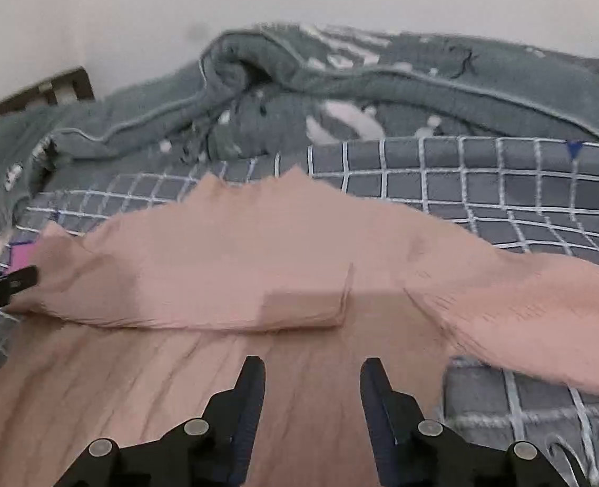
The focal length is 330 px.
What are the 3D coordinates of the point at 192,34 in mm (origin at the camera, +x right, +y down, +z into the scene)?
(-305, -604, 751)

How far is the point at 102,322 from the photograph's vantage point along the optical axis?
0.207m

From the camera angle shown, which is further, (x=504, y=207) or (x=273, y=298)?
(x=504, y=207)

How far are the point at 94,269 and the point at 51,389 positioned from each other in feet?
0.461

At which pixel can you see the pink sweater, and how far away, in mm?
(174,378), 168 mm

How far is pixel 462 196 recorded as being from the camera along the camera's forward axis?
303mm

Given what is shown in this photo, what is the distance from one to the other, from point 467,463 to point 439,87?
1.245 ft

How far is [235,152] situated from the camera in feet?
1.390

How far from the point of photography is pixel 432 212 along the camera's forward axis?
11.54 inches

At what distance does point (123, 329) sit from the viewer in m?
0.205

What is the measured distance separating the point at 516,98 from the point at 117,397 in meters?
0.458

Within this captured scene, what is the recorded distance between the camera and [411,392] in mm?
142

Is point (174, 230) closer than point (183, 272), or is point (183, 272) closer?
point (183, 272)

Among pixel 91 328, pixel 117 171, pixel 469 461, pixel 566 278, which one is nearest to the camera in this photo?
pixel 469 461

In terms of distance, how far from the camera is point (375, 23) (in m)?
0.599

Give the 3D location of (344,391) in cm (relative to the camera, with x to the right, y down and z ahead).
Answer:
(2.2, 7.3, 14.8)

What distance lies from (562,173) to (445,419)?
0.283 meters

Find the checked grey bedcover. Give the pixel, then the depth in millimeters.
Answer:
[543, 178], 261 millimeters

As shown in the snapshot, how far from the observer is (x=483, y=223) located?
26.2 centimetres
